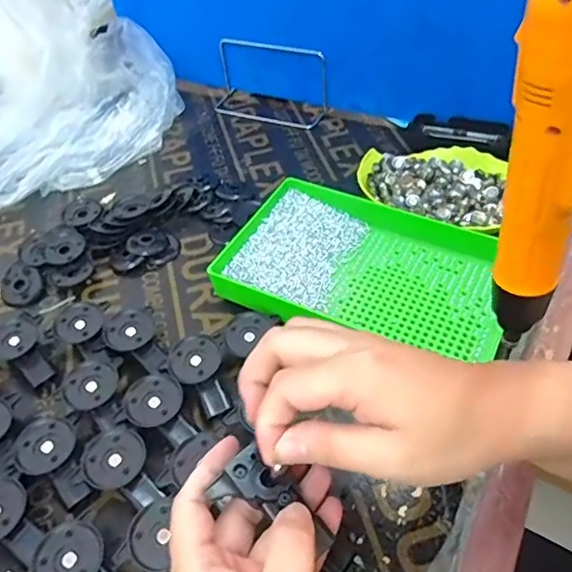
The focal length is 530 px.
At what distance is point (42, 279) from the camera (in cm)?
52.0

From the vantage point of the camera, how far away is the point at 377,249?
0.50 metres

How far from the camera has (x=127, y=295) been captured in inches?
19.97

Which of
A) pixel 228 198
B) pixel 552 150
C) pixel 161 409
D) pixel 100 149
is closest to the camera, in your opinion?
pixel 552 150

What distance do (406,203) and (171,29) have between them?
404 mm

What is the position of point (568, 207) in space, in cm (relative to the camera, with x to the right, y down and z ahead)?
(13.1, -3.6, 24.7)

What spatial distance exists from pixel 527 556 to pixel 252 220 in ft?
1.34

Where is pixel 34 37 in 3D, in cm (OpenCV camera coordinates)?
(-30.1, -29.7, 63.5)

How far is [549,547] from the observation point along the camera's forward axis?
0.51 m

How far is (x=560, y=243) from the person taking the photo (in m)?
0.26

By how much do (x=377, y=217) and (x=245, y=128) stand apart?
0.853ft

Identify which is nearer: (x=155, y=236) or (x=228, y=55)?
(x=155, y=236)

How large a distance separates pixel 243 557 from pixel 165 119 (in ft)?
1.75

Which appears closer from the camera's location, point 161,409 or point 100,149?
point 161,409

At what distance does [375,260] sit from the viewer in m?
0.49

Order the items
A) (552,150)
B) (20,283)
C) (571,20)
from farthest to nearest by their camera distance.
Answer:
(20,283), (552,150), (571,20)

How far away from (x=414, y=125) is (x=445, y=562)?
45.6cm

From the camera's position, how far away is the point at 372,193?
541 mm

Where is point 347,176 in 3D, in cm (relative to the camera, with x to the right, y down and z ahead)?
(6.8, -12.2, 59.3)

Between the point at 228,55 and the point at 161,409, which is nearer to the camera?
the point at 161,409

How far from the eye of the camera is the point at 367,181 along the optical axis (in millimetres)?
550

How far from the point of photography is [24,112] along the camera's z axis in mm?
650

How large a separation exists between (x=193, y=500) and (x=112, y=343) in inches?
7.80
